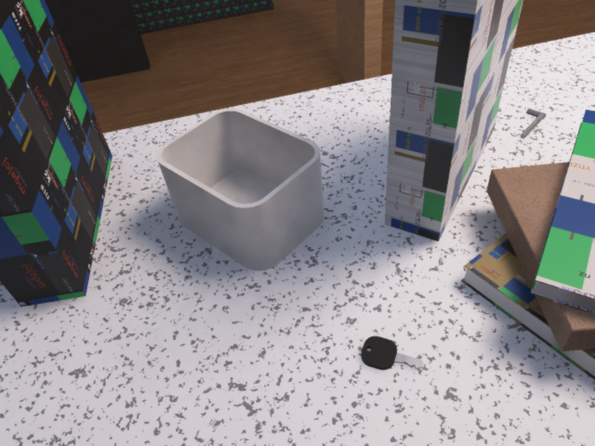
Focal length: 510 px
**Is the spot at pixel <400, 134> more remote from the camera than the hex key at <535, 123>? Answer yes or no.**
no

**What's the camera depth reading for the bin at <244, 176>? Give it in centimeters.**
54.3

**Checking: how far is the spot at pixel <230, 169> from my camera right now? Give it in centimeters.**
54.5

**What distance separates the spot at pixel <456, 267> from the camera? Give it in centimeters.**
43.7

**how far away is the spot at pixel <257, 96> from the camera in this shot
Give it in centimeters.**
217.5

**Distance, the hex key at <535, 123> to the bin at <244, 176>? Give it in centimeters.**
32.4

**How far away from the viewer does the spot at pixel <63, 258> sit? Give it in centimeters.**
41.7

